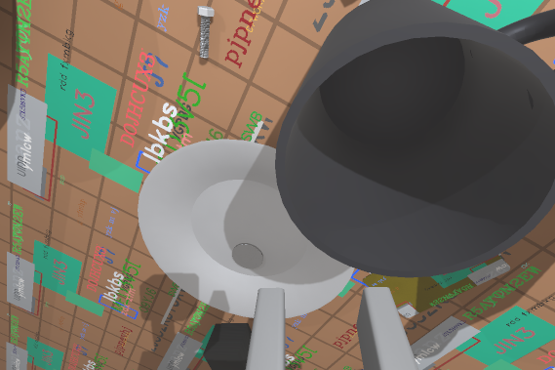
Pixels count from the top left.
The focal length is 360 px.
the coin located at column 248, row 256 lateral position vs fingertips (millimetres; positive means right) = -40
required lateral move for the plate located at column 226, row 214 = left
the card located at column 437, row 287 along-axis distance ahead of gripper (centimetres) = 9.8
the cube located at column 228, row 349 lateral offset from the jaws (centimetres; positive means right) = -5.9
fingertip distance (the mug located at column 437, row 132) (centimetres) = 12.6
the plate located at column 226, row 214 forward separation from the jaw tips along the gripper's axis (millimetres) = 127
